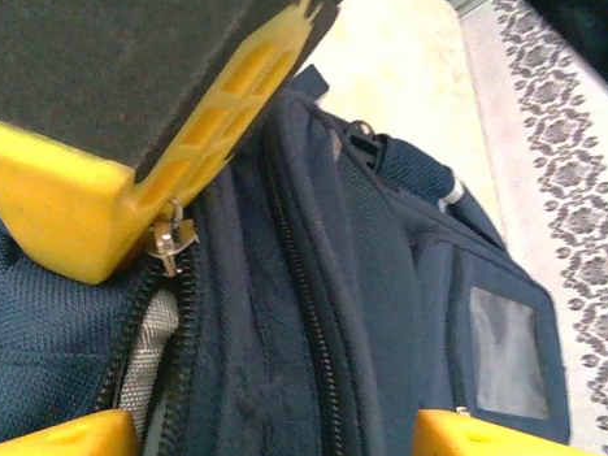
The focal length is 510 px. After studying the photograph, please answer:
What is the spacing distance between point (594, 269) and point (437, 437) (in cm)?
55.0

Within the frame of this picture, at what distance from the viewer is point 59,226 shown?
85mm

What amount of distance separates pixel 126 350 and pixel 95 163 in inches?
1.77

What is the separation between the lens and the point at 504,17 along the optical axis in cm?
73.5

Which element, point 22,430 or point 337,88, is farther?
point 337,88

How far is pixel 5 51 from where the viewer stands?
0.215 feet

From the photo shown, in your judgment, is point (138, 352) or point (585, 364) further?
point (585, 364)

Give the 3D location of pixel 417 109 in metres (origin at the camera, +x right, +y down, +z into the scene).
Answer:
(0.117, -0.122, 0.540)

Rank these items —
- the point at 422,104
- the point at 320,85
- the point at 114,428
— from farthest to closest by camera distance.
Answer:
the point at 422,104, the point at 320,85, the point at 114,428

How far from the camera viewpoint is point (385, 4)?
0.576 meters

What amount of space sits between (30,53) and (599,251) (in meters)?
0.603

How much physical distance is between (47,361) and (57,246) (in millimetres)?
23

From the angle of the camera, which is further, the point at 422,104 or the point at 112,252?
the point at 422,104

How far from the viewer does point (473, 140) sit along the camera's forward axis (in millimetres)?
623

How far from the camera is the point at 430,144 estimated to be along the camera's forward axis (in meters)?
0.533

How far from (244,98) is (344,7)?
45.8 cm

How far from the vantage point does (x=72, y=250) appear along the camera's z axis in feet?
0.300

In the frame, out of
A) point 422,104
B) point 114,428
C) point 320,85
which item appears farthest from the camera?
point 422,104

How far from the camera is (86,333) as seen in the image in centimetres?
9.8

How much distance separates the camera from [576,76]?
25.01 inches

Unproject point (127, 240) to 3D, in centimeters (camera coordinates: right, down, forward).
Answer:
(-3.2, 0.2, 9.2)

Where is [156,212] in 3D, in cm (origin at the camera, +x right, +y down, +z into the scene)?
(-2.8, -0.3, 9.4)

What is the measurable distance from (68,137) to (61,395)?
0.174 ft
